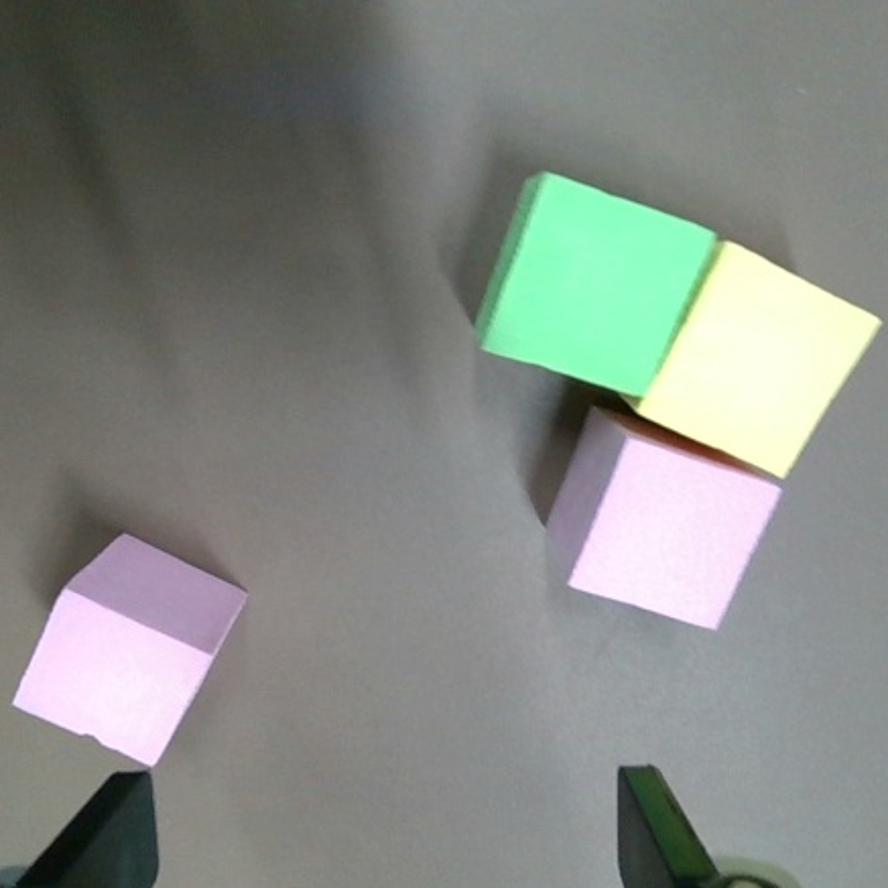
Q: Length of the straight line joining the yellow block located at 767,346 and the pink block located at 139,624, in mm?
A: Best guess: 250 mm.
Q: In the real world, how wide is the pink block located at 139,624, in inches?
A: Around 2.4 in, I'd say.
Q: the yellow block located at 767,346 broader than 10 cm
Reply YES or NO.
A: NO.
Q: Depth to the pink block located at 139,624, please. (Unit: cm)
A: Approximately 30.0 cm.
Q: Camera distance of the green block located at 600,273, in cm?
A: Close to 25.9 cm.
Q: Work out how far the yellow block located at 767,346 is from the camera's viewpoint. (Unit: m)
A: Its depth is about 0.267 m.
